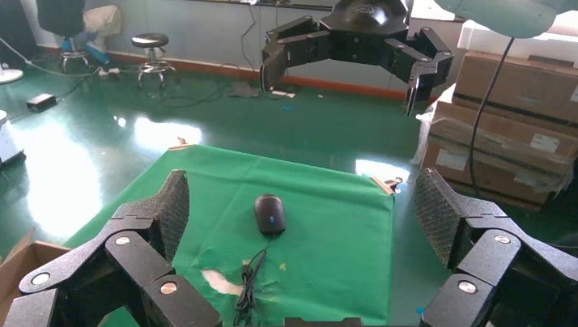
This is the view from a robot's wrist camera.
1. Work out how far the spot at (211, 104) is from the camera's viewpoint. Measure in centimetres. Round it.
about 260 centimeters
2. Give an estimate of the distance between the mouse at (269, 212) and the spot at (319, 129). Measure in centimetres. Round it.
about 173 centimeters
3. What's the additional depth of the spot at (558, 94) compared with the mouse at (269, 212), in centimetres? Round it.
about 73 centimeters
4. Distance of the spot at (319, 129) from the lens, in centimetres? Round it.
about 235 centimeters
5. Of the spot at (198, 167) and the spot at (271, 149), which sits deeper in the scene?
the spot at (271, 149)
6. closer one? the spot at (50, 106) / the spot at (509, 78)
the spot at (509, 78)
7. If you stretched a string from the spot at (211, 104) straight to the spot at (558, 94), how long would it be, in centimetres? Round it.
about 204 centimeters
